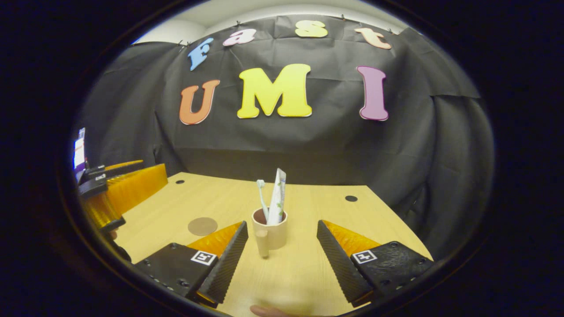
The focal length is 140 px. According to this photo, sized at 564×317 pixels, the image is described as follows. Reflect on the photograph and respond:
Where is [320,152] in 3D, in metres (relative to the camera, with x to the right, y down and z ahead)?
(0.161, -0.050, 0.606)

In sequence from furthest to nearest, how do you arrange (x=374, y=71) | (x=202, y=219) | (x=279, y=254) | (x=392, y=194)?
(x=392, y=194) > (x=374, y=71) > (x=202, y=219) > (x=279, y=254)

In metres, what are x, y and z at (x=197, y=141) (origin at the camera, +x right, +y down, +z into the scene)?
(-0.485, -0.137, 0.677)

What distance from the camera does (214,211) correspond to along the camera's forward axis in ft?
1.362

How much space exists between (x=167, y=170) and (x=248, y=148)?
0.716 metres

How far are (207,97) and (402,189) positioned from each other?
121.5cm

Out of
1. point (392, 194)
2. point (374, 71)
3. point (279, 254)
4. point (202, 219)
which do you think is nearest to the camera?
point (279, 254)

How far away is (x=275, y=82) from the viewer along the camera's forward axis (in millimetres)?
562

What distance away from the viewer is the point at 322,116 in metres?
0.554

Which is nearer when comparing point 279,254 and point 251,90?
point 279,254

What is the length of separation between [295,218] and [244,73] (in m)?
0.773

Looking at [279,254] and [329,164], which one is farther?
[329,164]

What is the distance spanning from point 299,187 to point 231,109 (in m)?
0.548

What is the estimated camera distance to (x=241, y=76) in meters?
0.574

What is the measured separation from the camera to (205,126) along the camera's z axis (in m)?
0.656

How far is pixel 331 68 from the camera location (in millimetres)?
488

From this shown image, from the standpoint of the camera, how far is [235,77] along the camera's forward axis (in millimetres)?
586

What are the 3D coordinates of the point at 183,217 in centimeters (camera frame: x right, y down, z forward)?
(-33.3, 20.6, 34.4)

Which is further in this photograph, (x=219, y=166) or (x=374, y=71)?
(x=219, y=166)

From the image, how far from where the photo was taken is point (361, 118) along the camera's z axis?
1.678 ft

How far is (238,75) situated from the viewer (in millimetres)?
580

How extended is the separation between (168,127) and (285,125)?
795mm

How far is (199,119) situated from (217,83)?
254 mm
